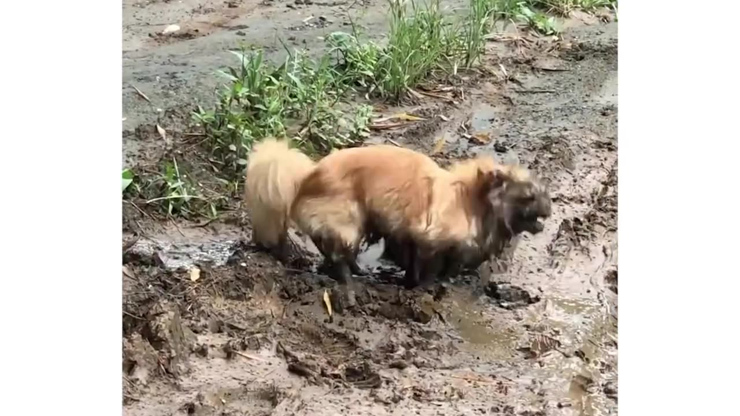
<question>how about the fluffy tan dog @ (385, 201), is it farther than 510 centimetres from the camera
(yes/no)</question>
<answer>no</answer>
<question>Let me know whether the dry leaf @ (399, 118) is farther from the camera than 400 centimetres. (yes/no)</question>
<answer>no</answer>
<question>Let me know the depth of pixel (518, 94).</question>
<answer>approximately 299 centimetres</answer>
<question>Tell me the distance from the viewpoint to pixel (595, 178).</question>
<answer>approximately 297 centimetres</answer>
<question>What's the distance to pixel (557, 46) from the camera position?</question>
<answer>approximately 302 centimetres</answer>
<question>Measure the straight-line distance from the fluffy tan dog @ (385, 201) to the dry leaf @ (399, 118).</question>
<answer>approximately 19 centimetres</answer>
